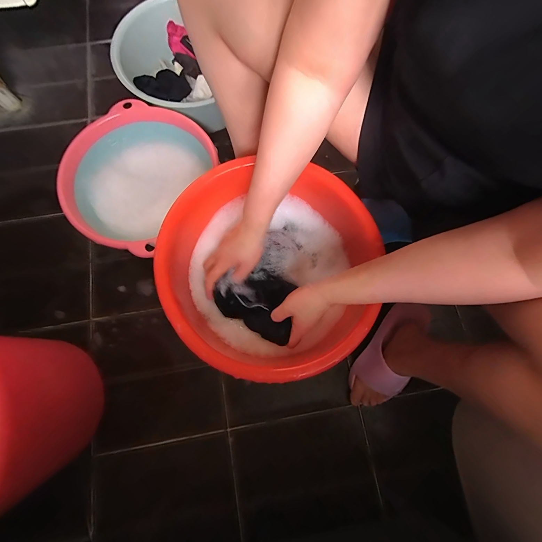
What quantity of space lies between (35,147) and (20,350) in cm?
62.5

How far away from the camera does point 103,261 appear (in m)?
0.720

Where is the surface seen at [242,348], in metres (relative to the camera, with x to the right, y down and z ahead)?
(-0.049, 0.134, 0.474)

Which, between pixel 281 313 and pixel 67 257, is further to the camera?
pixel 67 257

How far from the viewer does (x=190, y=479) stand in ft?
2.220

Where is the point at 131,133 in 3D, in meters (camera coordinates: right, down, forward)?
(-0.349, -0.344, 0.683)

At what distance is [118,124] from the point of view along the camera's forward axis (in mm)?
672

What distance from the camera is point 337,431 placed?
632 mm

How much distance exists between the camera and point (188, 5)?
1.103 ft

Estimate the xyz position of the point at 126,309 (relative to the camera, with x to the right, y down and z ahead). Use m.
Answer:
(-0.364, 0.097, 0.687)

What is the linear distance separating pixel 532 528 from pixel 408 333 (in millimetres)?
334

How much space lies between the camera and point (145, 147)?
696 millimetres

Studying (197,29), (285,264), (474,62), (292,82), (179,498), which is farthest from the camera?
(179,498)

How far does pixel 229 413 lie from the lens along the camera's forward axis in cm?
62.8

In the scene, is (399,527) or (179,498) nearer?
(399,527)

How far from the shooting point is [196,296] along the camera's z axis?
0.496 m

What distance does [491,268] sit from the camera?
27.2 centimetres

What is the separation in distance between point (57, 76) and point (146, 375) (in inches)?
39.88

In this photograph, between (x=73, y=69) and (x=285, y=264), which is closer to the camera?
(x=285, y=264)

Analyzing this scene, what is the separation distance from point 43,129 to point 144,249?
1.909 feet

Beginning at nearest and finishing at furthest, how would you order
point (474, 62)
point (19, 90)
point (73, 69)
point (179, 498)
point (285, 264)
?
point (474, 62)
point (285, 264)
point (179, 498)
point (19, 90)
point (73, 69)

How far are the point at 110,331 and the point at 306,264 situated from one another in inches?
20.07

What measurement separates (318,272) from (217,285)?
0.620 ft
